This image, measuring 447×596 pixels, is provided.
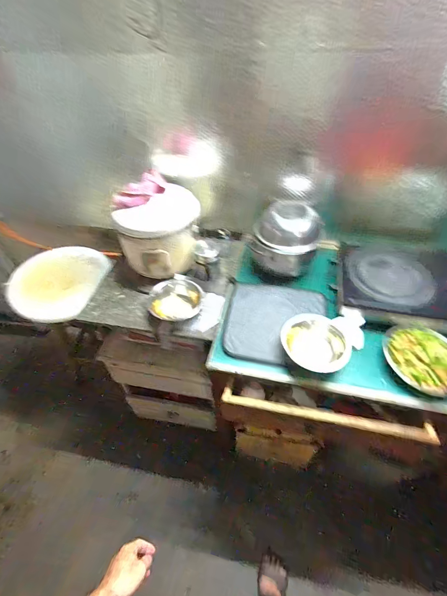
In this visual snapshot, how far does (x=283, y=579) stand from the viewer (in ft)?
3.671

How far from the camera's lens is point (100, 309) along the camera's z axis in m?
1.036

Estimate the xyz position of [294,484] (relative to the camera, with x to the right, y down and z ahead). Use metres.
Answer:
(0.302, 0.796, 1.266)

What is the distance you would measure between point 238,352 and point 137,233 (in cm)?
49.0

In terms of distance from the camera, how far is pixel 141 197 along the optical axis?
3.022 ft

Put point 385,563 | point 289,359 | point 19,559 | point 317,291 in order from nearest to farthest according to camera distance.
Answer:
1. point 289,359
2. point 317,291
3. point 385,563
4. point 19,559

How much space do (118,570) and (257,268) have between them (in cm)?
81.1

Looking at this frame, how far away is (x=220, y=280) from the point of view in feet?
3.411

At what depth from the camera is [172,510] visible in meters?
1.229

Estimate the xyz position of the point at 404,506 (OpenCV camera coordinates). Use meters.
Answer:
(0.701, 0.810, 1.145)

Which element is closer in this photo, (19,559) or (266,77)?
(266,77)

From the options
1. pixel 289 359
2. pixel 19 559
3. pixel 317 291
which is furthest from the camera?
pixel 19 559

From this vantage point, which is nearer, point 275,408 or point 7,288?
point 275,408

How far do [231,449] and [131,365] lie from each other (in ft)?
1.895

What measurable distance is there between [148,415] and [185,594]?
655 mm

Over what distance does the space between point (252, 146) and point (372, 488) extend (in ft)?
4.800

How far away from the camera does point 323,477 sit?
1.263 metres

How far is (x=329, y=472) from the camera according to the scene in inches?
49.94

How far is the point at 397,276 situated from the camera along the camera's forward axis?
3.029 ft

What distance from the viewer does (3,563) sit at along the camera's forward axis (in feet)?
4.131

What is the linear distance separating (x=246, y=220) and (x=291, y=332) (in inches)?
27.38

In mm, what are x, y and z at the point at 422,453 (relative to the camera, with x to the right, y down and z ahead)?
(786, 611, 1164)

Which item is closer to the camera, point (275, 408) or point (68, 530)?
point (275, 408)
